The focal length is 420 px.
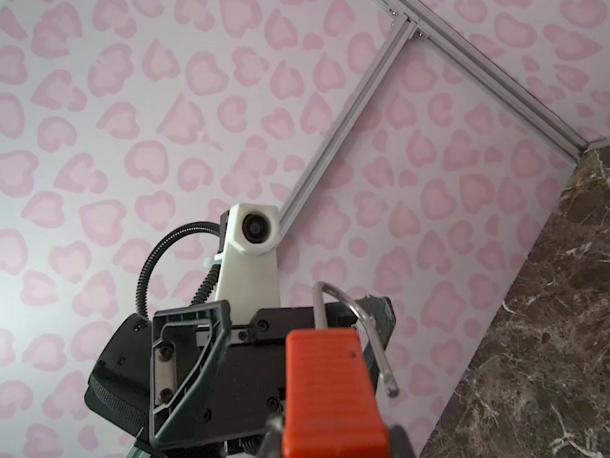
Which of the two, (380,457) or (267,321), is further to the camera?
(267,321)

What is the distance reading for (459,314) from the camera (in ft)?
2.544

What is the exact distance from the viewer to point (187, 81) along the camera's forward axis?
72.1 cm

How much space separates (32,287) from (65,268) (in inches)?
2.17

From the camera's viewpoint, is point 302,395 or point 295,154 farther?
point 295,154

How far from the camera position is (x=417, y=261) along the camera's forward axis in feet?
2.521

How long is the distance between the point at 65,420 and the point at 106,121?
17.79 inches

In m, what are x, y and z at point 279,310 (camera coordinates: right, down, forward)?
(-0.016, 0.051, 0.287)

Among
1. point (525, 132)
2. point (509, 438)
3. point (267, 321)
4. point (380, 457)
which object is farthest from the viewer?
point (525, 132)

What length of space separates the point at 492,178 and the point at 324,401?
2.570 feet

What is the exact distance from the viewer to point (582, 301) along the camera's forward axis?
0.552 metres

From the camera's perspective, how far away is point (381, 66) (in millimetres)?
717

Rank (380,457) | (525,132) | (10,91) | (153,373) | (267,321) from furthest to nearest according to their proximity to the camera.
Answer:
(525,132)
(10,91)
(267,321)
(153,373)
(380,457)

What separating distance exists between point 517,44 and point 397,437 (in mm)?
739

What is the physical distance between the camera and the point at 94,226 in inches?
27.88

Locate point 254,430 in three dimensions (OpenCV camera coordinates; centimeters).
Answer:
(-2.7, 10.6, 24.3)

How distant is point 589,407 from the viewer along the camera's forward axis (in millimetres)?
463

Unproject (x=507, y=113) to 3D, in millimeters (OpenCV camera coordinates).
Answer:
(390, -207, 776)

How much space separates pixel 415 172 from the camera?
76.5 cm

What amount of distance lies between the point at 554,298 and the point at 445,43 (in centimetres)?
44.3

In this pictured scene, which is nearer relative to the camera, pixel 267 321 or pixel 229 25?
pixel 267 321

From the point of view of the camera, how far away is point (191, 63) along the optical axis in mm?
721

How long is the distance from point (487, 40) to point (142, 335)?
2.264 feet
